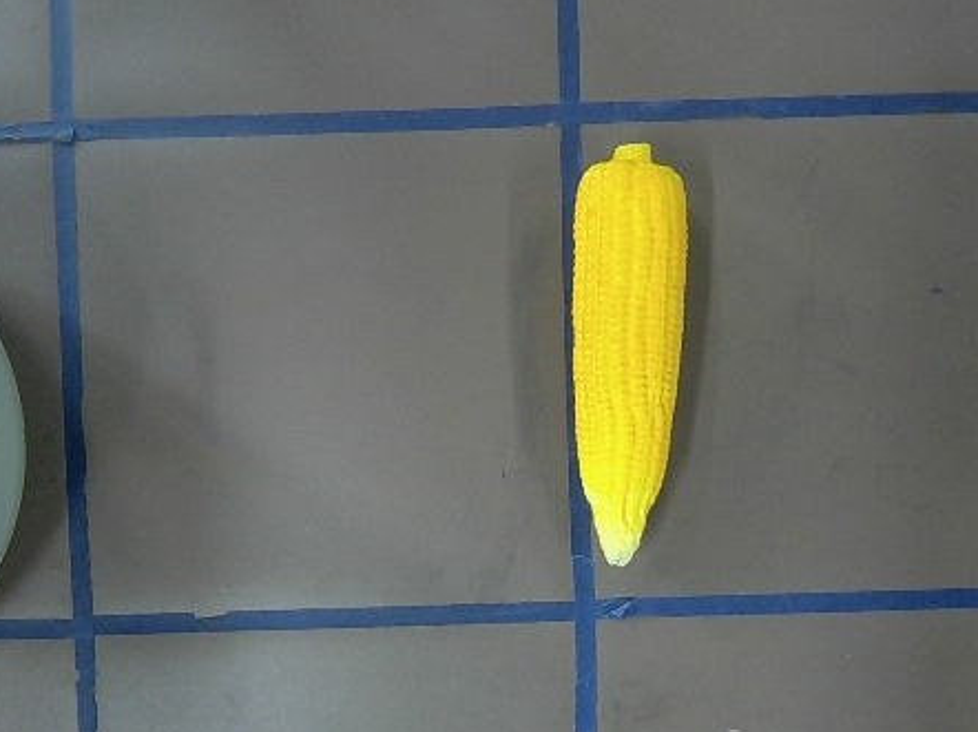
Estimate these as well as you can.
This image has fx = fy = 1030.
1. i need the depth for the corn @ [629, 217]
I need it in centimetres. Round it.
I'd say 44 centimetres.
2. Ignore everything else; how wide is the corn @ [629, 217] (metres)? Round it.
I'd estimate 0.05 metres.
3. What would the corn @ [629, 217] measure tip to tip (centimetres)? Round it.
It's about 19 centimetres long.
